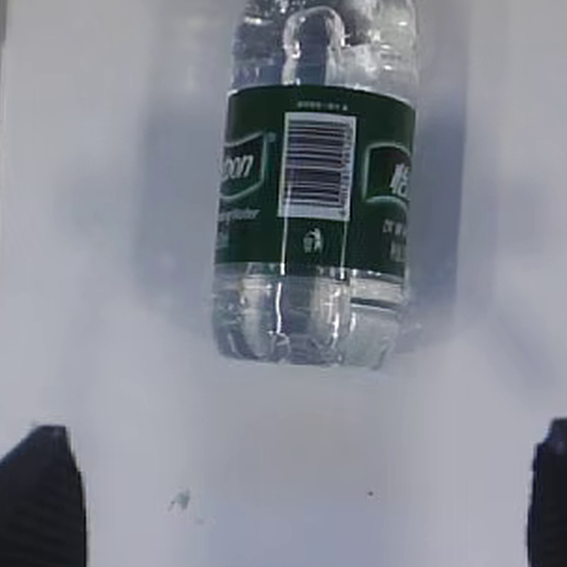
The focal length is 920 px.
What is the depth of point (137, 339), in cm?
32.9
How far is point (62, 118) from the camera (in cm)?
34.1
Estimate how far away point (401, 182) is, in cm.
27.9
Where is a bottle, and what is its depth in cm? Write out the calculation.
Position in the image: (311, 259)
Endpoints: (231, 99), (413, 107)
Size in the image = sqrt((413 - 231)^2 + (107 - 99)^2) = 182 px
Real size: about 5.6 cm
Depth = focal length * real size / size in the image = 920 * 5.6 / 182 = 28.3 cm
